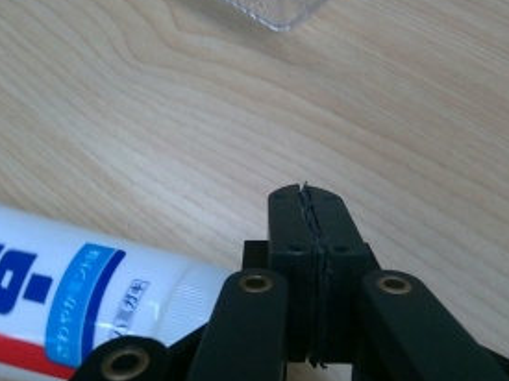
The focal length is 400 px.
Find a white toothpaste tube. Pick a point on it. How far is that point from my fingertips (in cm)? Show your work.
Where the fingertips would meet: at (299, 217), depth ≈ 11.2 cm
White toothpaste tube: at (10, 289), depth ≈ 11.5 cm
Forward = object depth − fingertip depth = 11.5 − 11.2 = 0.3 cm
Right of the fingertips ≈ -8.3 cm
Down from the fingertips ≈ 2.1 cm
Total distance = √(forward² + right² + down²) = √(0.3² + (-8.3)² + 2.1²) = 8.6 cm
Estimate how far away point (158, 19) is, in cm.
19.2
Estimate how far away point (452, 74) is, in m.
0.167
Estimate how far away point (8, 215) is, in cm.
13.2
